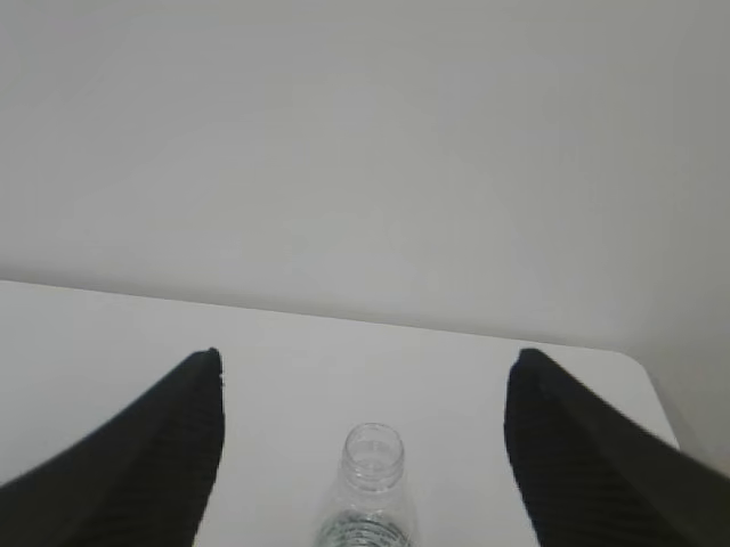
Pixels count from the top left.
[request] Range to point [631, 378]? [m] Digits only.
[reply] 0.561
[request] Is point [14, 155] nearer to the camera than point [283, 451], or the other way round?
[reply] point [283, 451]
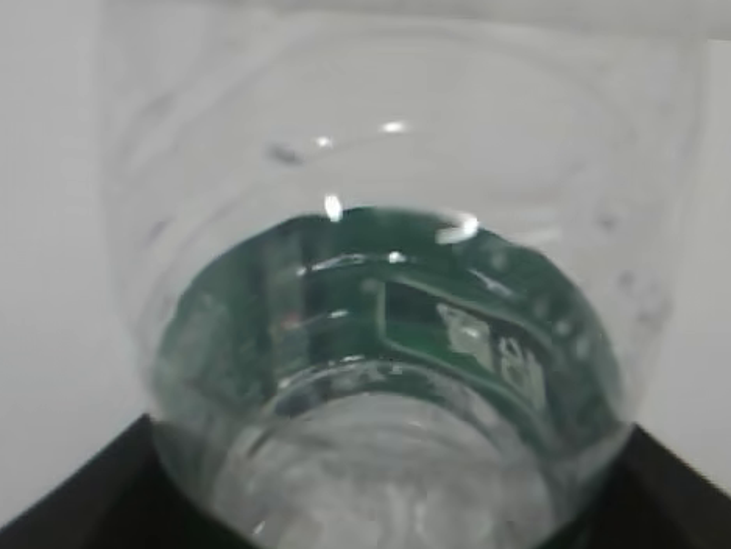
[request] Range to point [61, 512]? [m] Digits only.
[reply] 0.086
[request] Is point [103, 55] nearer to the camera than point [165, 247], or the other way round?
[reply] point [165, 247]
